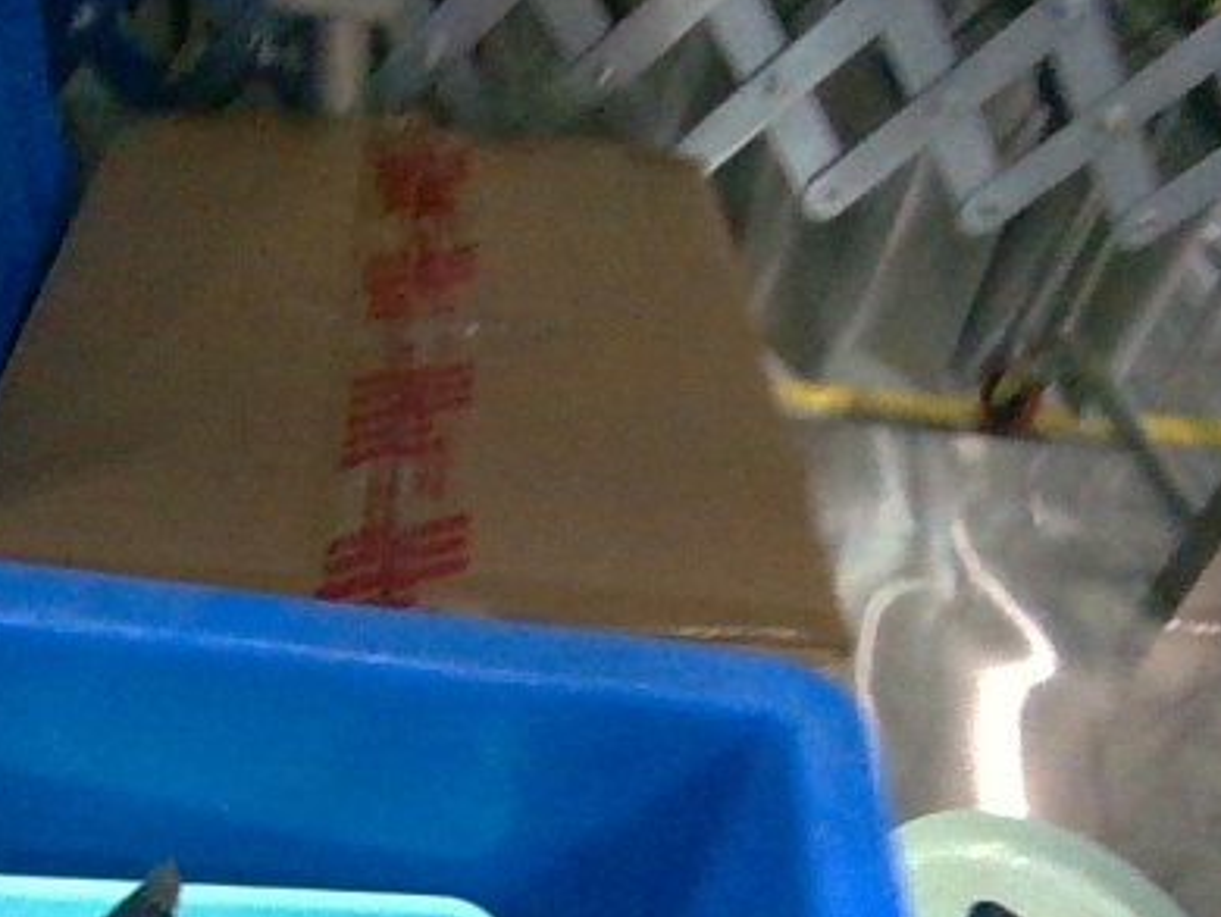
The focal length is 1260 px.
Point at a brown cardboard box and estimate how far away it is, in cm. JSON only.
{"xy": [530, 414], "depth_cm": 64.4}
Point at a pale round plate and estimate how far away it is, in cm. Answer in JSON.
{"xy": [1044, 871], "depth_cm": 68.2}
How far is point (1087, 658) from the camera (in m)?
0.815
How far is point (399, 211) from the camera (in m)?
0.763
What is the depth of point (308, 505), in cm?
58.2
